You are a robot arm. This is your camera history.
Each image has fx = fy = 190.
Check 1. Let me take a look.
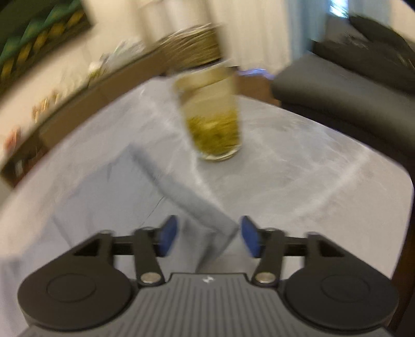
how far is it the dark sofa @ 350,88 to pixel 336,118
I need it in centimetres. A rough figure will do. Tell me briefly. About 11 cm.
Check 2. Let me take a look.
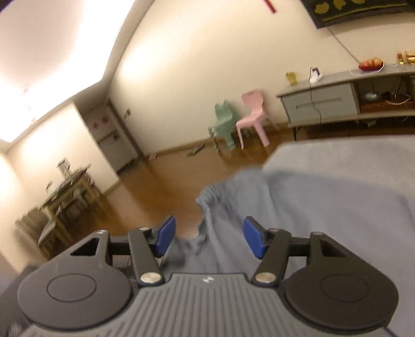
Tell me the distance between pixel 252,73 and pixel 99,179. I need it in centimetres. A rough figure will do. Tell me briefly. The distance is about 327 cm.
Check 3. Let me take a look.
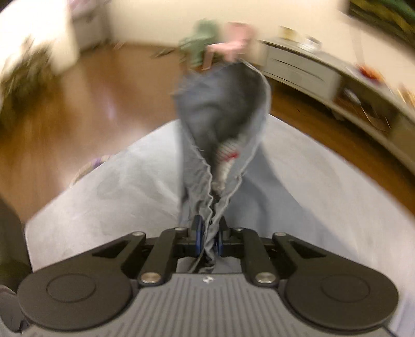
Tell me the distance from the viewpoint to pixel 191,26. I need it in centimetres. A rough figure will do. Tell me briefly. About 197 cm from the camera.
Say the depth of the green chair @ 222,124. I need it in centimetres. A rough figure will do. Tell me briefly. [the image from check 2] I'd say 223 cm.
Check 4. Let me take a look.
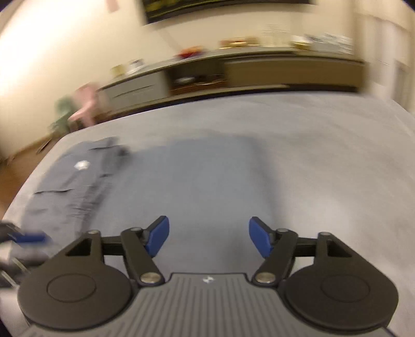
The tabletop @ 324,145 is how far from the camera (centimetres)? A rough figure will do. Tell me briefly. 30 cm.
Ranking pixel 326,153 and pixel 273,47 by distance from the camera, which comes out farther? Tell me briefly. That's pixel 273,47.
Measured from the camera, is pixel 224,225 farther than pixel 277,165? No.
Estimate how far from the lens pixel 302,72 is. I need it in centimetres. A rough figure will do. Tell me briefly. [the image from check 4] It's about 115 cm away.
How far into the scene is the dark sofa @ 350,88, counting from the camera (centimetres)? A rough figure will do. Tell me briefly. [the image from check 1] Close to 43 cm.
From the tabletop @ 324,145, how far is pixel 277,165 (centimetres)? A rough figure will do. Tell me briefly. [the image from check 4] Just about 10 cm.
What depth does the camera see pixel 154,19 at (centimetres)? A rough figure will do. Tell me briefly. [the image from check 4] Maybe 120 cm.
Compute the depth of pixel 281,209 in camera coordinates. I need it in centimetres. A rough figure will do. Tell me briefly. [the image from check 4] 24 cm.
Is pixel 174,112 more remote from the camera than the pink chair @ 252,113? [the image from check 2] Yes.
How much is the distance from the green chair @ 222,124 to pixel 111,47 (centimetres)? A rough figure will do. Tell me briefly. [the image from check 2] Around 238 cm, point to point.
